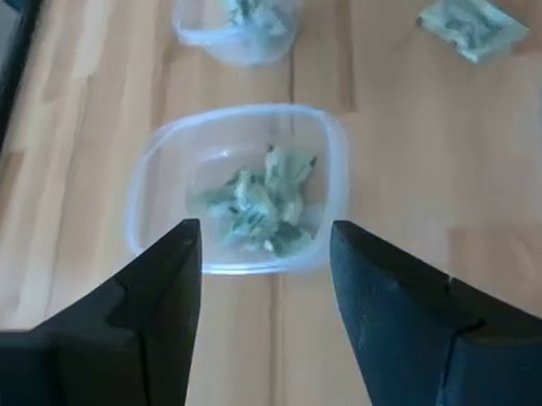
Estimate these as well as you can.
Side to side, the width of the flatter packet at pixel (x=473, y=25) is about 32 millimeters.
